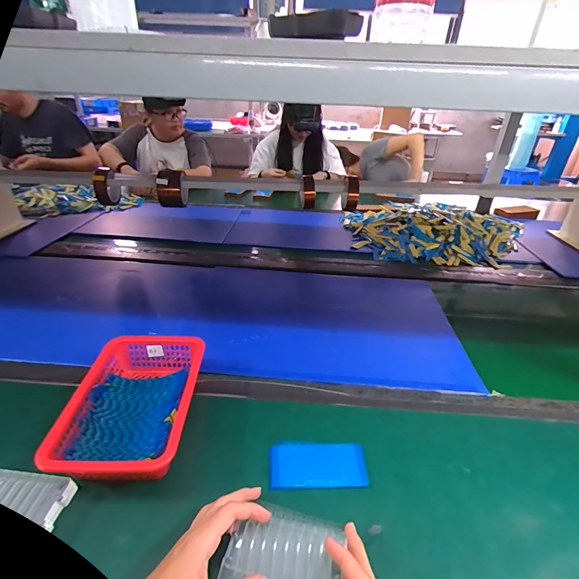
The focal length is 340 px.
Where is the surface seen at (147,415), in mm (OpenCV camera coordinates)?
(-184, 162, 435)

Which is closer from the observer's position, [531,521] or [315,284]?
[531,521]

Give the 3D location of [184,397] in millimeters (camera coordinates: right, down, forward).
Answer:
(-141, 145, 450)

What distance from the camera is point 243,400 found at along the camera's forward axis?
52.9 cm

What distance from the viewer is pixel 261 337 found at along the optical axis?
65.0 centimetres

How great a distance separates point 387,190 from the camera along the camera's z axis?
1445mm

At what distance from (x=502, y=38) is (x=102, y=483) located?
1537 millimetres

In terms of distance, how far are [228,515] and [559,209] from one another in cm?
171.3

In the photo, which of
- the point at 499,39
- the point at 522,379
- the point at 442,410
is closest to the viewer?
the point at 442,410

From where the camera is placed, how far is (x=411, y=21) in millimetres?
361

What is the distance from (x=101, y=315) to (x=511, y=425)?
0.772m

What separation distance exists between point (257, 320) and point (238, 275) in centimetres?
20.0

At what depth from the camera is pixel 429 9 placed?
36.5cm

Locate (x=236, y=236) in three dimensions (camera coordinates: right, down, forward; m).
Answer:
(-0.170, -0.168, 1.074)

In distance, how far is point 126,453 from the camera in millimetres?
387

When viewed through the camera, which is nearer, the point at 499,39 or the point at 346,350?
the point at 346,350

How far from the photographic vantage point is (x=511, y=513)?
1.326 ft

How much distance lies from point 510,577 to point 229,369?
0.437 m

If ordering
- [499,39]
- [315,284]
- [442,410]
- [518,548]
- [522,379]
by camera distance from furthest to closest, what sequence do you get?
[499,39] → [315,284] → [522,379] → [442,410] → [518,548]

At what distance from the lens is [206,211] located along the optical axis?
1.137 m

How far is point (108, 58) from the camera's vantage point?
50.9cm

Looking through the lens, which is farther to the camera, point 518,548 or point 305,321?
point 305,321
